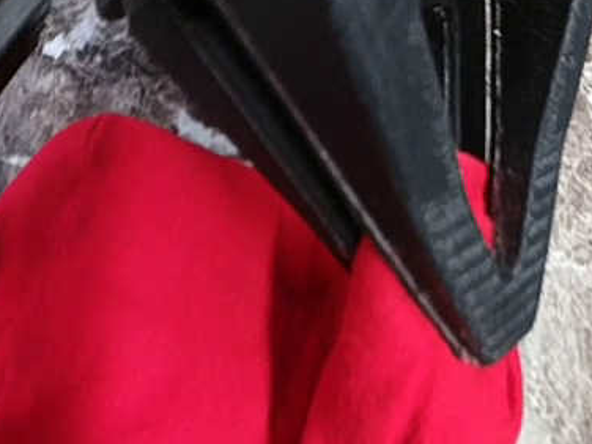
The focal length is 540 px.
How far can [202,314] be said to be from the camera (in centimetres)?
10.5

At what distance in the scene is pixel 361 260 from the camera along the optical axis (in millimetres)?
80

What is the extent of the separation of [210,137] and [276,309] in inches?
1.67

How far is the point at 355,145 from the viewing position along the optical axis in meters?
0.060

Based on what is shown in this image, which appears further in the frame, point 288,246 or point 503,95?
point 288,246

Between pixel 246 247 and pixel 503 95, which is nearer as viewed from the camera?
pixel 503 95

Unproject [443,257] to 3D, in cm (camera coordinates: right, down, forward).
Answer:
(1.9, 0.5, 6.9)

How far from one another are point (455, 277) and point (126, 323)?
2.52 inches

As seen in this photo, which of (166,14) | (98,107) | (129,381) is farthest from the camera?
(98,107)

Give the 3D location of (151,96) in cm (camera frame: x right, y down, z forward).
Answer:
(-3.5, -2.9, 12.4)

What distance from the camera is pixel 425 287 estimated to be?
74 mm

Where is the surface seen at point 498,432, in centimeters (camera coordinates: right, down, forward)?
(3.2, 3.4, 7.8)

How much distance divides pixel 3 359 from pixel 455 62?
3.97 inches

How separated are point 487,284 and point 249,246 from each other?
5.1 cm

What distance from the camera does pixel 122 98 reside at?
123 millimetres

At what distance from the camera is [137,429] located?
0.314 feet

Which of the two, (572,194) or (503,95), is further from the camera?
(572,194)

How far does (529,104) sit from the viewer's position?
7.6 cm

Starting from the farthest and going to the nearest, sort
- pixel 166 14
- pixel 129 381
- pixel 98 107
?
pixel 98 107 → pixel 129 381 → pixel 166 14

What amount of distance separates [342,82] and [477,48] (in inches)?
1.60

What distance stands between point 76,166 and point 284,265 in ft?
0.159

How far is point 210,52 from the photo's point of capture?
0.068 meters

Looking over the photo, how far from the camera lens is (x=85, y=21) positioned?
0.421 feet
